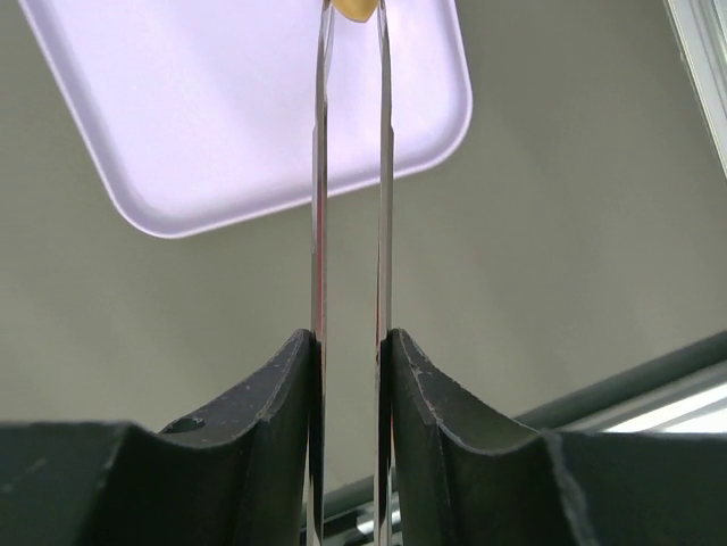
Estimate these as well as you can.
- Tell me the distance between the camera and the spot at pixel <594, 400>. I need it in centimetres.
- Around 32.0 centimetres
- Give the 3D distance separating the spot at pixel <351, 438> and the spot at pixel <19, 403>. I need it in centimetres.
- Around 26.2 centimetres
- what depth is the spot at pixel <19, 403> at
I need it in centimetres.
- Around 34.5 centimetres
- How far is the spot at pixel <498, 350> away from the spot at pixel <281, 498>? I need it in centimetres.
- Around 25.2 centimetres
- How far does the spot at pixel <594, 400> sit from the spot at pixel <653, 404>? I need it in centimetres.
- Around 4.0 centimetres
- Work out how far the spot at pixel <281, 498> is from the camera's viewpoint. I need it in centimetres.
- Around 7.6 centimetres
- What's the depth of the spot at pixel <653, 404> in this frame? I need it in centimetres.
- Around 31.4 centimetres
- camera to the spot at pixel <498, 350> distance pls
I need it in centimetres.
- Around 30.4 centimetres
